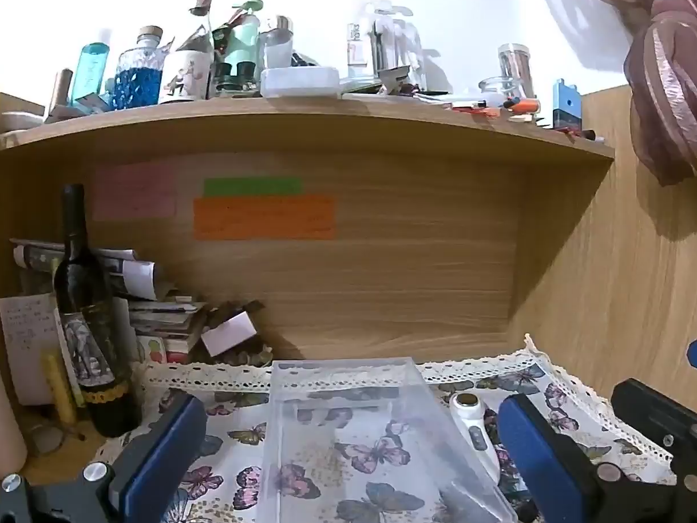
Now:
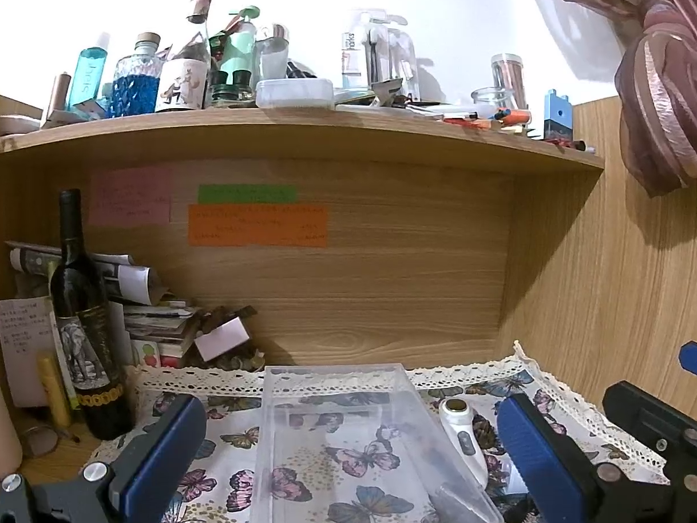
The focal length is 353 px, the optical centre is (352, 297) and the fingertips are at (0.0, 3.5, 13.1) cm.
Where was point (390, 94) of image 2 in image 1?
[397, 82]
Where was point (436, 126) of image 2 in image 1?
[445, 114]
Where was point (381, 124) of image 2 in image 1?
[389, 112]
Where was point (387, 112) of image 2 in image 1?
[394, 100]
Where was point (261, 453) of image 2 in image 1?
[268, 449]
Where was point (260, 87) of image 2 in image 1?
[265, 76]
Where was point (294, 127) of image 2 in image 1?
[300, 116]
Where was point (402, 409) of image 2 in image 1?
[412, 403]
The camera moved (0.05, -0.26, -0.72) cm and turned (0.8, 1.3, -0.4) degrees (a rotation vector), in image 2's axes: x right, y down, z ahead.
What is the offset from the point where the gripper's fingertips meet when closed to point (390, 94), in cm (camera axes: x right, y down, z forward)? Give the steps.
In image 1: (397, 82)
Lens distortion: too large to triangulate
Estimated depth ≈ 27.2 cm
Right of the camera ≈ 3.4 cm
Down from the camera ≈ -17.8 cm
From the fingertips = (right, down, depth) - fingertips = (3.4, -17.8, 27.2) - (0.0, 3.5, 13.1) = (3.4, -21.3, 14.1) cm
Between the fingers? no
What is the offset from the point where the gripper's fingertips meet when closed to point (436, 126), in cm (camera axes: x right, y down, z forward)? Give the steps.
In image 1: (445, 114)
Lens distortion: too large to triangulate
Estimated depth ≈ 29.2 cm
Right of the camera ≈ 7.8 cm
Down from the camera ≈ -15.8 cm
From the fingertips = (right, down, depth) - fingertips = (7.8, -15.8, 29.2) - (0.0, 3.5, 13.1) = (7.8, -19.3, 16.1) cm
Between the fingers? no
